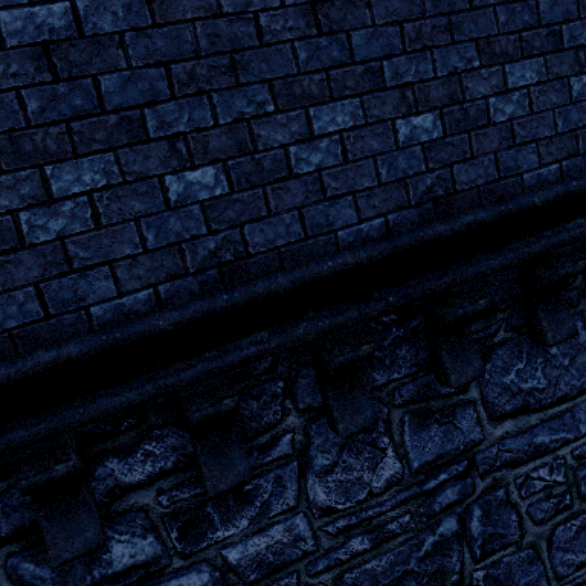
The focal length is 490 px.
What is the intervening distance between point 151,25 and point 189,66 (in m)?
0.28

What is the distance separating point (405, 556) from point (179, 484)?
2.06m

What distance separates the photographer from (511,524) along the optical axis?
15.3ft

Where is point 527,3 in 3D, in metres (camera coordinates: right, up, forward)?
(1.57, 1.97, 3.39)

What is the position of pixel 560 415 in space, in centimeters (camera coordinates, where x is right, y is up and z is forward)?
(237, -108, 476)

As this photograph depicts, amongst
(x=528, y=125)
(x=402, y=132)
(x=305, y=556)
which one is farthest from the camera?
(x=305, y=556)

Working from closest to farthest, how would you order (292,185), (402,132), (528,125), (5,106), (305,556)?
(5,106)
(292,185)
(402,132)
(528,125)
(305,556)

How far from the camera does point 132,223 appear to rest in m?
2.50

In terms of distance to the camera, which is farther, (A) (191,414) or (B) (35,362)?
(A) (191,414)

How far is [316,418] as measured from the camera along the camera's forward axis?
371cm

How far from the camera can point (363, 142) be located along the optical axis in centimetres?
301

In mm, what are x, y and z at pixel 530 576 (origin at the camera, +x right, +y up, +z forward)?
(2106, -2542, 4846)

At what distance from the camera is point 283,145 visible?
9.17 ft

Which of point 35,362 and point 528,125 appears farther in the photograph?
point 528,125

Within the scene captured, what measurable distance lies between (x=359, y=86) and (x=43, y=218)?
1975 mm

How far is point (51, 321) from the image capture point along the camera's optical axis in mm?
2393

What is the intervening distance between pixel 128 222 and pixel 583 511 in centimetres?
499

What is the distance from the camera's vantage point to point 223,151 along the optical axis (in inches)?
104

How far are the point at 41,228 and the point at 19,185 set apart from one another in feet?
0.76

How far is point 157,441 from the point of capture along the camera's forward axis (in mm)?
3224

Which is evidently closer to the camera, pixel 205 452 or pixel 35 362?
pixel 35 362

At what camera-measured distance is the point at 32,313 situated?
7.72 ft

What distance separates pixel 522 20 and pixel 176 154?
2.58 meters
